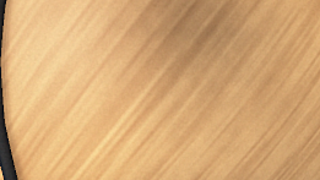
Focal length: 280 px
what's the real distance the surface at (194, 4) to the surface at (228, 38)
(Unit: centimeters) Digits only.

1.9

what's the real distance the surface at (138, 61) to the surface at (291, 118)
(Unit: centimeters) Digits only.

7.3

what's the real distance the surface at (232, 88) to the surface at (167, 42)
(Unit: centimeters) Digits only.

3.2

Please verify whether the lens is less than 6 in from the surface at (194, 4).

yes

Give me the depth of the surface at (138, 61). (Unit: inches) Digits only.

4.1

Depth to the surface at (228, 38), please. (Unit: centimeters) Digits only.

10.7

